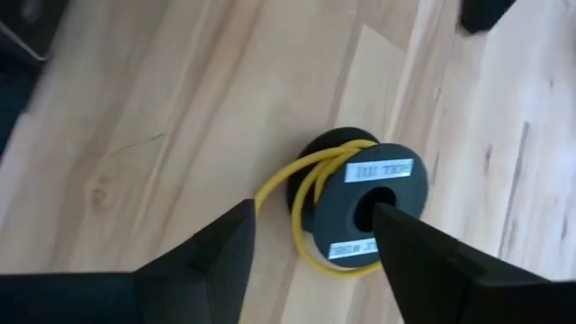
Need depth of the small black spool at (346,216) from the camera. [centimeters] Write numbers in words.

fourteen centimetres

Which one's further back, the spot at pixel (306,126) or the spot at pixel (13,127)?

the spot at pixel (306,126)

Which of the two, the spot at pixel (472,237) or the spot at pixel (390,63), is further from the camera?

the spot at pixel (472,237)

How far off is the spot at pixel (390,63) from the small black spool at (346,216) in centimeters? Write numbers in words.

twelve centimetres

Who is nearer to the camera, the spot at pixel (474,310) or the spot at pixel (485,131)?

the spot at pixel (474,310)

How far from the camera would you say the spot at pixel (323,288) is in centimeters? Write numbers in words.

eighteen centimetres

